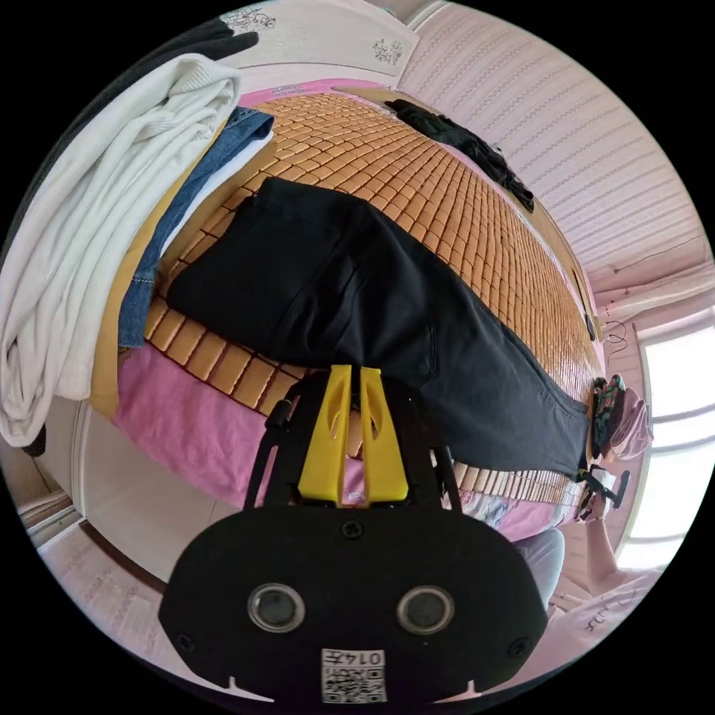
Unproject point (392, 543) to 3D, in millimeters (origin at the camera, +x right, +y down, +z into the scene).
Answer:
(8, 46, 42)

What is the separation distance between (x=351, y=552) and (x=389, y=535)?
1.1 cm

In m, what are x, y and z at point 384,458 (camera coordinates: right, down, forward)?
(0.008, 0.035, 0.073)

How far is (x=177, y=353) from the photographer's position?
13.9 centimetres

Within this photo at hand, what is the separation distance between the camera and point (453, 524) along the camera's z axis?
0.149 ft

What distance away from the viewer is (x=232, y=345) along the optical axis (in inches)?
6.40

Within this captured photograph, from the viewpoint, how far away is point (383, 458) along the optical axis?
0.073 meters

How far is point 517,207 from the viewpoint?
675 millimetres

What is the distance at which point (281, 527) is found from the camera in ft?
0.146

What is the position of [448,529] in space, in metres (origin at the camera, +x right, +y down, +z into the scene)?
(0.024, 0.045, 0.044)

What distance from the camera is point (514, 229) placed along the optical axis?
547mm

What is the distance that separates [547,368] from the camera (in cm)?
45.0

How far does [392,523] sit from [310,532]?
22 mm

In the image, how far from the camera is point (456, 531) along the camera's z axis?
0.044 m
